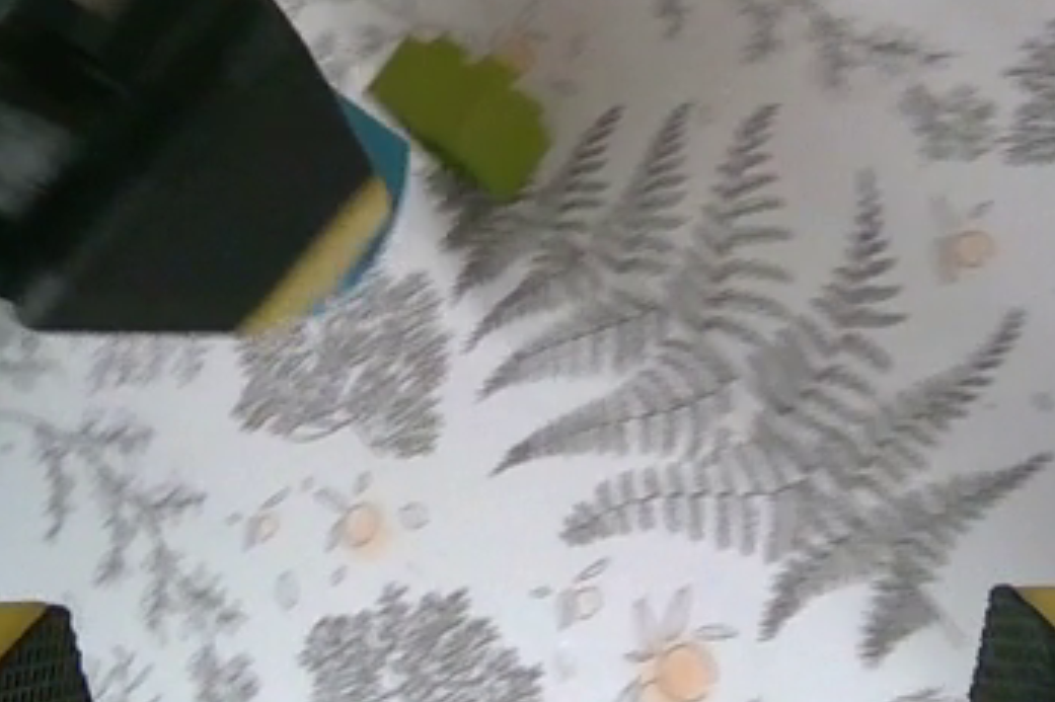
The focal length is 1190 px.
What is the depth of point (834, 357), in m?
0.239
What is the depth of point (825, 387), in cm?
23.7
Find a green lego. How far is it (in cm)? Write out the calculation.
Location: (460, 113)
Edges: (396, 47), (538, 167)
Size in pixels = √((538 - 396)² + (167 - 47)²) = 186 px
Physical size ≈ 4.4 cm
Depth = focal length × physical size / size in pixels = 1190 × 4.4 / 186 = 28.2 cm
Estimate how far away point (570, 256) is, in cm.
27.5
